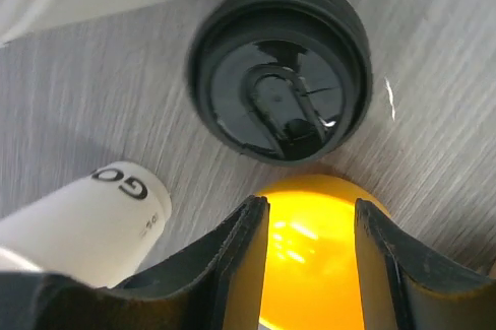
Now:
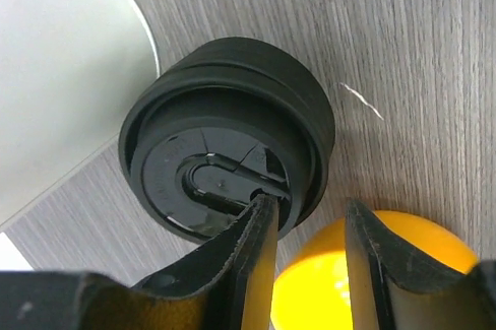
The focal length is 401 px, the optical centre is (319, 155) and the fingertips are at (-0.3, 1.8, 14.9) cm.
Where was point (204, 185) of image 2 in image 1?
[263, 93]
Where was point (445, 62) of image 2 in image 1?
[462, 109]
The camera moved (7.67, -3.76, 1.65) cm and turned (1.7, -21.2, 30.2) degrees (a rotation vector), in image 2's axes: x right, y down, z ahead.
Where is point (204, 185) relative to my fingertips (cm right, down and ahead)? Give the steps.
Same point in image 1: (263, 93)
Lens distortion: small
With the camera's turn undone = (263, 93) rotated by (-1.7, 21.2, -30.2) degrees = (385, 102)
Shift in x = 385 − 204 = 181 px
Pixels from centre = 385 − 319 = 66 px
Depth = (focal length × move right − pixels from centre × move ahead) / shift = (401 × 7.67 − 66 × 1.65) / 181 = (3075.67 − 108.9) / 181 = 2966.77 / 181 = 16.4 cm
Right of the camera = (x − centre x) × depth / focal length = (204 − 319) × 16.4 / 401 = -4.7 cm
Down from the camera = (y − centre y) × depth / focal length = (185 − 155) × 16.4 / 401 = 1.2 cm
From the fingertips = (right, down, depth) − fingertips = (-4.7, 1.2, 16.4) − (-0.3, 1.8, 14.9) = (-4.4, -0.6, 1.5) cm
If I closed now, would that point be between the fingertips? maybe
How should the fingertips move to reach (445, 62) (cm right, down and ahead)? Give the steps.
Same point in image 1: (462, 109)
Lens distortion: small
With the camera's turn undone = (462, 109) rotated by (-1.7, 21.2, -30.2) degrees = (601, -11)
Shift in x = 601 − 445 = 156 px
Pixels from centre = 601 − 319 = 282 px
Depth = (focal length × move right − pixels from centre × move ahead) / shift = (401 × 7.67 − 282 × 1.65) / 156 = (3075.67 − 465.3) / 156 = 2610.37 / 156 = 16.7 cm
Right of the camera = (x − centre x) × depth / focal length = (445 − 319) × 16.7 / 401 = 5.2 cm
Down from the camera = (y − centre y) × depth / focal length = (62 − 155) × 16.7 / 401 = -3.9 cm
From the fingertips = (right, down, depth) − fingertips = (5.2, -3.9, 16.7) − (-0.3, 1.8, 14.9) = (5.5, -5.7, 1.8) cm
If I closed now, would that point be between the fingertips? no
